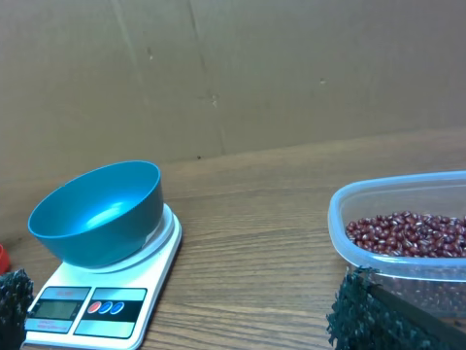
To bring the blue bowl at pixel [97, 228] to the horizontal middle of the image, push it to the right.
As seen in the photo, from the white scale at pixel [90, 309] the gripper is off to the right.
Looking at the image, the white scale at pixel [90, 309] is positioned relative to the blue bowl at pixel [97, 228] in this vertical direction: down.
